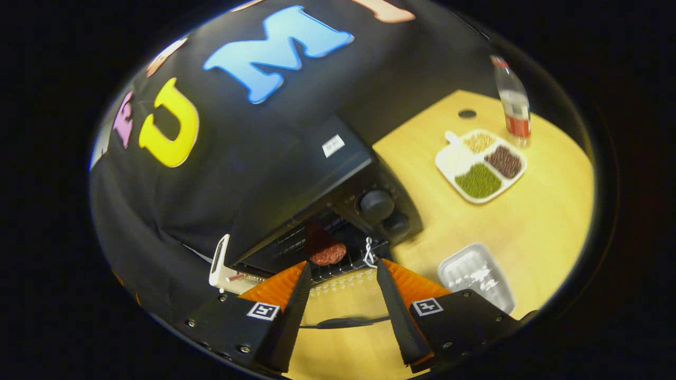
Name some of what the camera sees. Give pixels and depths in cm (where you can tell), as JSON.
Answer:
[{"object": "food", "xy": [324, 252]}, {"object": "oven", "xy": [296, 174], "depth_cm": 24.6}, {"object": "pale wooden worktop", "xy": [506, 222]}, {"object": "white tray", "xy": [475, 272]}, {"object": "bottle", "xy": [513, 108]}]

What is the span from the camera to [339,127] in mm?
259

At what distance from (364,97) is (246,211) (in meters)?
0.409

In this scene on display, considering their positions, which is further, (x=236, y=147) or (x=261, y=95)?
(x=236, y=147)

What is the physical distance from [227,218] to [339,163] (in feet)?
1.891

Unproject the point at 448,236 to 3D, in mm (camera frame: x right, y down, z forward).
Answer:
(176, 78, 224)

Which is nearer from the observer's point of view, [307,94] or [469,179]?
[469,179]

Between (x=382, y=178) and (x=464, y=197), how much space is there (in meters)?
0.189

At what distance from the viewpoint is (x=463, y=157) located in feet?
0.843

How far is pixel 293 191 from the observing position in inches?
8.51

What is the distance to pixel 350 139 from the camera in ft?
0.681

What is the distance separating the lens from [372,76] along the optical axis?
31.9cm

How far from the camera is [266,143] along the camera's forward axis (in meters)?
0.413

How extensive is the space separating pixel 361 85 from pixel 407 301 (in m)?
0.457

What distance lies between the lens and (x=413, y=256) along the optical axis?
0.247 metres

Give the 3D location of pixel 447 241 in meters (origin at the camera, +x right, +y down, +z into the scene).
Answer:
(0.172, 0.087, 0.220)

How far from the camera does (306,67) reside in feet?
0.950

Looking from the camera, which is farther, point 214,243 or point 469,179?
point 214,243
